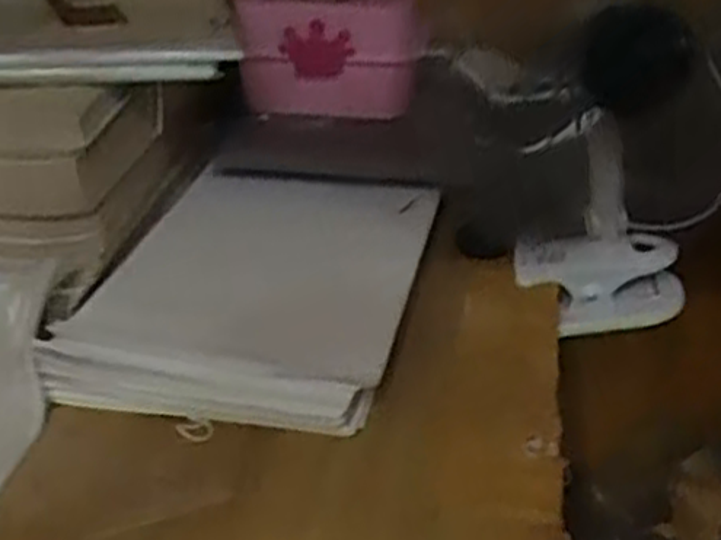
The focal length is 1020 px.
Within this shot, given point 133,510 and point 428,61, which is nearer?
point 133,510

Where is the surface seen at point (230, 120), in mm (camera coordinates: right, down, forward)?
(-122, -141, 957)

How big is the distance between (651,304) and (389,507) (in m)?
0.335

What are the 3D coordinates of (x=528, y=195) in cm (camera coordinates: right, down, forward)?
(14.1, -6.3, 86.1)

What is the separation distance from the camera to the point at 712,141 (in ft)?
2.634

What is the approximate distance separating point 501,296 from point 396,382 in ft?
0.518

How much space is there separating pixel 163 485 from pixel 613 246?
41.1cm

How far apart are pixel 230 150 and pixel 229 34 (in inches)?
6.20

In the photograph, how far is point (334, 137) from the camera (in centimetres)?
93.8

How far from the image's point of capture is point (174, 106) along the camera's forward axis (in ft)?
2.767

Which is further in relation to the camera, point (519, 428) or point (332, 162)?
point (332, 162)

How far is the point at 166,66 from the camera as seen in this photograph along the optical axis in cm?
75.1

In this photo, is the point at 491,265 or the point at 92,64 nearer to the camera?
the point at 92,64

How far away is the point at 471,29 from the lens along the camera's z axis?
0.990 m

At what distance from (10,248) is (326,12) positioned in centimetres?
34.0

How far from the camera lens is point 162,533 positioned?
57.0 centimetres

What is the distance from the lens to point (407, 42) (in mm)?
935

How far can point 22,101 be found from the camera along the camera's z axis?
728 mm

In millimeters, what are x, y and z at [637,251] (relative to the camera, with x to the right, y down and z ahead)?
(222, -15, 818)

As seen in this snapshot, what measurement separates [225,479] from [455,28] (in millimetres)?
543

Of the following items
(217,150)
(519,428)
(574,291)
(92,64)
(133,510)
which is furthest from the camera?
(217,150)

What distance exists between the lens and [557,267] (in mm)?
814

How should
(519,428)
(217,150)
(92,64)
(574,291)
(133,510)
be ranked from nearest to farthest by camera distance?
1. (133,510)
2. (519,428)
3. (92,64)
4. (574,291)
5. (217,150)
